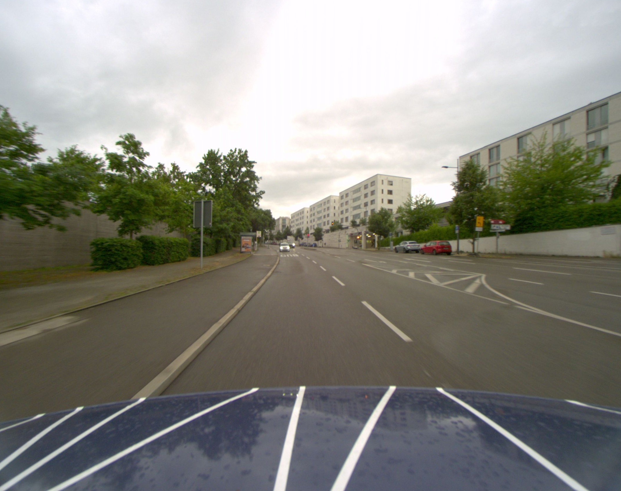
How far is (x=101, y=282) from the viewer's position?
10.4 metres

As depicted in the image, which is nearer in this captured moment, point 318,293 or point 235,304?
point 235,304

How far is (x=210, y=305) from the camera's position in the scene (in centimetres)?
744

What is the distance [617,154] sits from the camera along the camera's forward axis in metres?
48.3

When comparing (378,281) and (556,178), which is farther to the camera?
(556,178)

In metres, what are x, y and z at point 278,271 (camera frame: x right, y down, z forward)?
(-2.20, 1.72, 17.62)

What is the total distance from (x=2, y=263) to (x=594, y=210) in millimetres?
36140

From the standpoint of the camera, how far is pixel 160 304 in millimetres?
7172

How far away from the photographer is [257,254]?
109ft

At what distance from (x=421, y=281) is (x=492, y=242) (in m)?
23.5

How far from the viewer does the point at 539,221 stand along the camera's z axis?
2452 centimetres

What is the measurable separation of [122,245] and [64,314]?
8420 mm

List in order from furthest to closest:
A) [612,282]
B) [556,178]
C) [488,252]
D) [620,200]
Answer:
[488,252] → [556,178] → [620,200] → [612,282]

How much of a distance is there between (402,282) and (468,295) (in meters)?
3.36

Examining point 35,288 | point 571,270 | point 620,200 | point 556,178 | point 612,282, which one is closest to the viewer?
point 35,288

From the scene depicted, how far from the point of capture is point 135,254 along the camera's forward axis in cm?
1431

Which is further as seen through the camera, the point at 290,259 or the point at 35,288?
the point at 290,259

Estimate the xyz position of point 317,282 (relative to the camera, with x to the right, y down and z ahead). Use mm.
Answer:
(316, 1682, 12108)

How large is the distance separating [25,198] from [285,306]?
312 inches

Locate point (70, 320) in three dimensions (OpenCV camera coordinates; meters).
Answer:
(-5.08, 1.58, 5.43)

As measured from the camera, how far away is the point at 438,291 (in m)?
9.27

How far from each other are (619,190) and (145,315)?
33251mm

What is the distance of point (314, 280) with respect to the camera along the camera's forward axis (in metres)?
13.2
